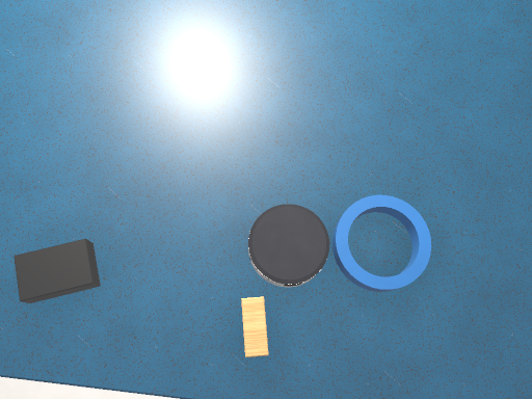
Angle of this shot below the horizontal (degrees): 74
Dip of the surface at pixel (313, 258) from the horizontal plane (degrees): 0
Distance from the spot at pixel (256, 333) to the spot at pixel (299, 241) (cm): 10.2
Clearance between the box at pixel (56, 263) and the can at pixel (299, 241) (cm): 16.1
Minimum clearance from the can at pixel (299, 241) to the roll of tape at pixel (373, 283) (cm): 0.7
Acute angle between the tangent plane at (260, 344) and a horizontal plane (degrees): 0
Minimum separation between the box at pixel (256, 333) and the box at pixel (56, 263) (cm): 15.1
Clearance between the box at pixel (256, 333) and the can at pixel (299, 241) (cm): 1.9
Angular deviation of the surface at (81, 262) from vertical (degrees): 90
